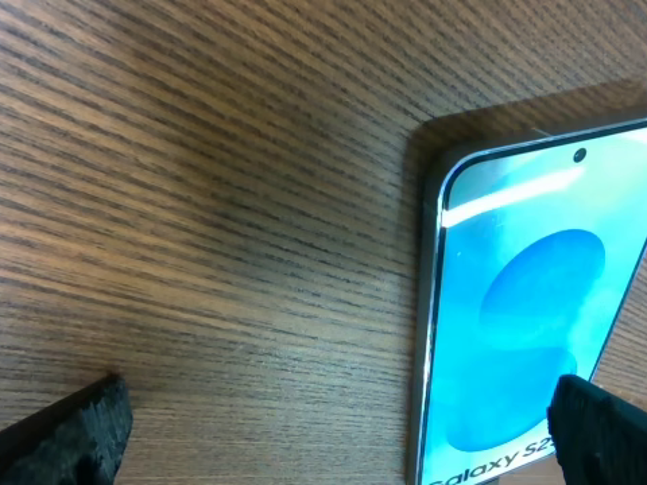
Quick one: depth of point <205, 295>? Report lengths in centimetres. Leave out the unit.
9.3
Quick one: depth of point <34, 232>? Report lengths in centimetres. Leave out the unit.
7.6
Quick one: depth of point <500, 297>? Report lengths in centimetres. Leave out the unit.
11.3
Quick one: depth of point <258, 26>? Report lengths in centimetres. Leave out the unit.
7.0
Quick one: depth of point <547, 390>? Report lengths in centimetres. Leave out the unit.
14.8
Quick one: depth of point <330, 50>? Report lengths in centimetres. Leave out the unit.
7.6
